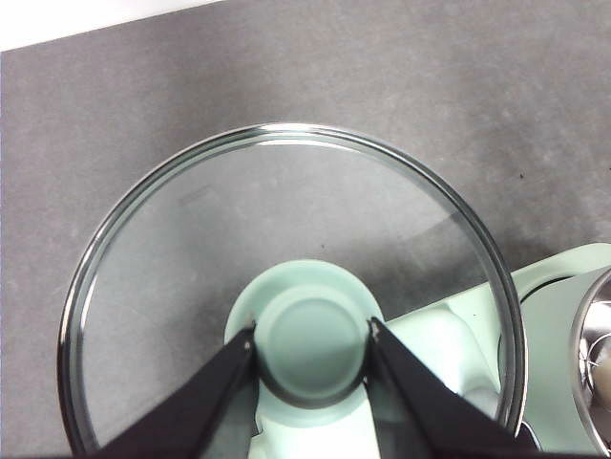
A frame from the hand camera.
The depth of pixel (x=350, y=244) is 414 millimetres.
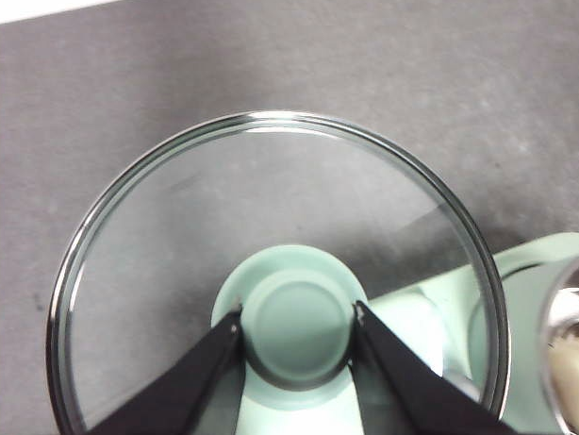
The depth of pixel (x=549, y=307) is 266 millimetres.
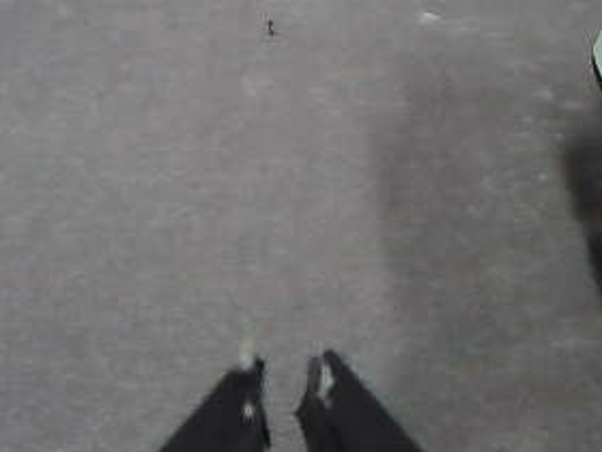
The depth of pixel (x=205, y=298) is 304 millimetres.
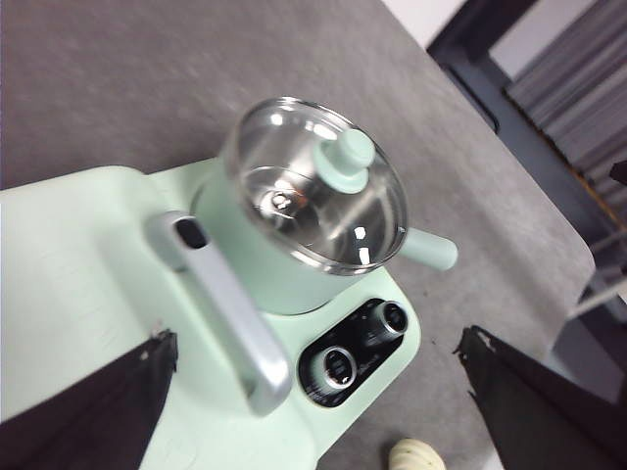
The depth of pixel (x=238, y=325) is 269 millimetres.
